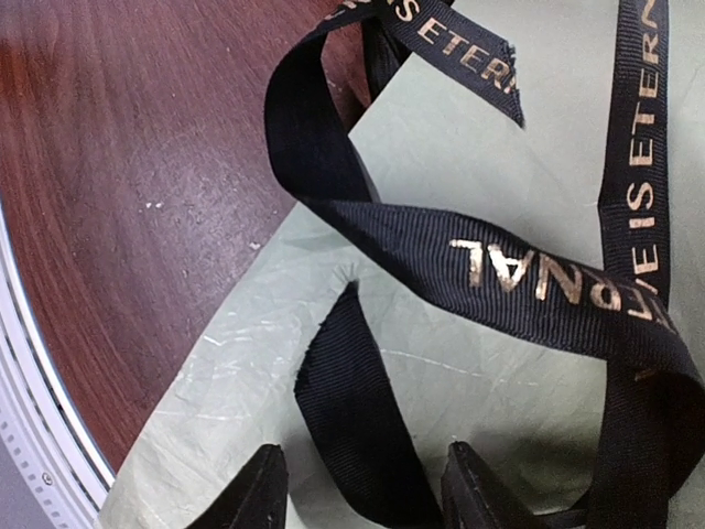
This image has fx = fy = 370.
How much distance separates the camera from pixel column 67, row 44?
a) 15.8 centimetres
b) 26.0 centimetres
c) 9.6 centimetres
a) 15.8 centimetres

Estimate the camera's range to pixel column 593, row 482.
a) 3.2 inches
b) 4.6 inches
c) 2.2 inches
a) 3.2 inches

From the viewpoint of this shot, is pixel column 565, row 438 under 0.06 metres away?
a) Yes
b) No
b) No

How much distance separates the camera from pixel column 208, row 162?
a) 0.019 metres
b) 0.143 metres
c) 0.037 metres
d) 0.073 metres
b) 0.143 metres

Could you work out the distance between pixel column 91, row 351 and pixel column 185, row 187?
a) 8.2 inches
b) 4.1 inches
b) 4.1 inches

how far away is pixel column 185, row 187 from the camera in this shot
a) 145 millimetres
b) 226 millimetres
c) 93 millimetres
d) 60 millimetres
a) 145 millimetres

